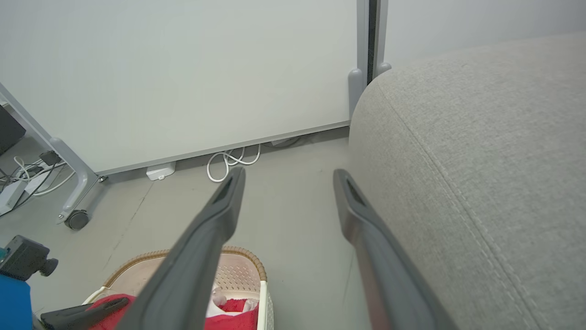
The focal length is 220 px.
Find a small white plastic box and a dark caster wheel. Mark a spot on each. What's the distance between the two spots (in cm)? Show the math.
Small white plastic box: pixel (160, 171), depth ≈ 81.2 cm
Dark caster wheel: pixel (75, 219), depth ≈ 68.8 cm
Difference in the image plane ≈ 26.1 cm
Depth difference = 81.2 - 68.8 = 12.4 cm
Straight-line distance = sqrt(difference in the image plane^2 + depth difference^2) = sqrt(26.1^2 + 12.4^2) = 28.9 cm
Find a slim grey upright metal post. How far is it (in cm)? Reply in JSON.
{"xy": [361, 46], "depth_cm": 58.2}
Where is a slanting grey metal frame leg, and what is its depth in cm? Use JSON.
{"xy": [69, 161], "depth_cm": 72.5}
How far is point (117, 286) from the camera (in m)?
0.379
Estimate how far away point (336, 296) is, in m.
0.437
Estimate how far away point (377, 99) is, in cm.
32.6
